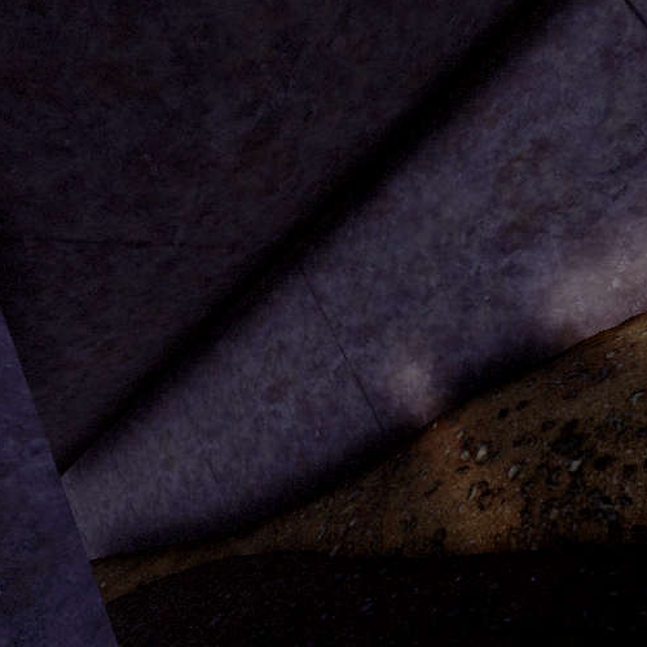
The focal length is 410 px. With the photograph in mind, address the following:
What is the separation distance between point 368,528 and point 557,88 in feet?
13.9

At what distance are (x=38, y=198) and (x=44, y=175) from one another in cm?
24

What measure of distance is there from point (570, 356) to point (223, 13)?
11.5ft

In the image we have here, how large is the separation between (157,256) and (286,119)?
2.00 metres

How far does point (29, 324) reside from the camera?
4.51 meters

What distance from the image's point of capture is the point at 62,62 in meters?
2.39

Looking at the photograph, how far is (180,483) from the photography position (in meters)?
8.47

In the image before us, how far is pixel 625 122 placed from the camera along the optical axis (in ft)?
11.3

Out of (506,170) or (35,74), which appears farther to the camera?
(506,170)

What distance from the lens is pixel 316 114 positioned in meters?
3.68

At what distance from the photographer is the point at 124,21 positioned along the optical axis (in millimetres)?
2349

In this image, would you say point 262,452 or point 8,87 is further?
point 262,452

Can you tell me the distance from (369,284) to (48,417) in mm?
6437

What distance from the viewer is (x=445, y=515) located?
2.91 metres

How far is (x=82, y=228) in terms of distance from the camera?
3594mm

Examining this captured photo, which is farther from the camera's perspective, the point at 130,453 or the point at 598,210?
the point at 130,453

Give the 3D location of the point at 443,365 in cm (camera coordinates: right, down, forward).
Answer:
(134, 49, 462)

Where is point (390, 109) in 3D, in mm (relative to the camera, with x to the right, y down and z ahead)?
(637, -2030, 4086)

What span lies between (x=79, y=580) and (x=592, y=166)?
15.8 feet

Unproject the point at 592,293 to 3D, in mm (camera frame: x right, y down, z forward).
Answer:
(2382, -256, 3688)

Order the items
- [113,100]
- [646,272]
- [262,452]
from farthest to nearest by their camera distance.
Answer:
[262,452] > [646,272] > [113,100]

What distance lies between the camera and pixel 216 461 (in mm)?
7568

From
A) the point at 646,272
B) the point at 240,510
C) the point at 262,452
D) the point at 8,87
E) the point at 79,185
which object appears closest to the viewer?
the point at 8,87
